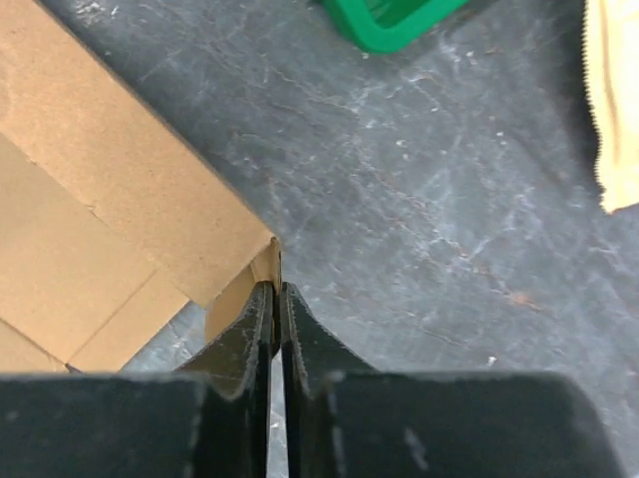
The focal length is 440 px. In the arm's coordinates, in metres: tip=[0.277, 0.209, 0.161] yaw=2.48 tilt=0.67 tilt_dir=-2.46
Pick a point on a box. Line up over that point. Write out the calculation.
Box: at (76, 226)
Going straight down, the gripper lands at: (234, 214)
Error right in the image ≈ -0.098 m
Error up in the image ≈ -0.003 m
Image right, in the arm's axes = (cos(yaw), sin(yaw)) = (cos(2.48), sin(2.48)) = (-0.789, 0.614)
Image up, in the arm's axes = (-sin(yaw), cos(yaw)) = (-0.614, -0.789)
Move = error right × image right + error up × image up = -0.098 × (-0.789, 0.614) + (-0.003) × (-0.614, -0.789) = (0.079, -0.058) m
Goal = tip + move = (0.277, 0.209) + (0.079, -0.058) = (0.356, 0.151) m
Distance to move = √(0.079² + (-0.058)²) = 0.098 m
Lined up already (within 0.02 m)? 0.098 ≥ 0.02, so no
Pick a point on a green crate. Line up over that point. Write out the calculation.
Green crate: at (382, 6)
Going straight down, the gripper lands at: (234, 214)
Error right in the image ≈ 0.094 m
Error up in the image ≈ 0.129 m
Image right, in the arm's axes = (cos(yaw), sin(yaw)) = (cos(2.48), sin(2.48)) = (-0.789, 0.614)
Image up, in the arm's axes = (-sin(yaw), cos(yaw)) = (-0.614, -0.789)
Move = error right × image right + error up × image up = 0.094 × (-0.789, 0.614) + 0.129 × (-0.614, -0.789) = (-0.153, -0.044) m
Goal = tip + move = (0.277, 0.209) + (-0.153, -0.044) = (0.124, 0.165) m
Distance to move = √((-0.153)² + (-0.044)²) = 0.159 m
Lined up already (within 0.02 m)? 0.159 ≥ 0.02, so no
